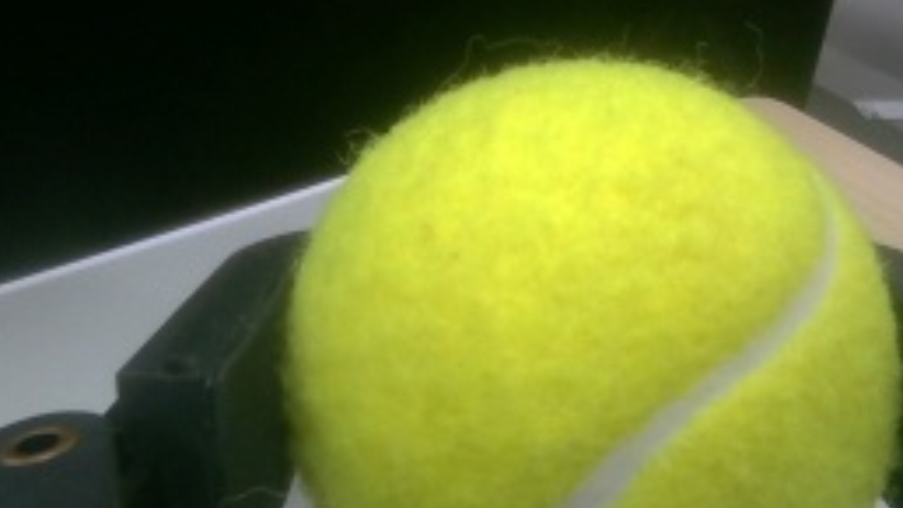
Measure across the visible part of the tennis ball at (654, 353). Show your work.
Physical size ≈ 6.0 cm
Edge pixels: (292, 353), (897, 353)
Apparent size = 897 - 292 = 605 px
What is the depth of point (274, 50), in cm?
113.3
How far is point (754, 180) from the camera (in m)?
0.072
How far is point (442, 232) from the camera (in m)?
0.069
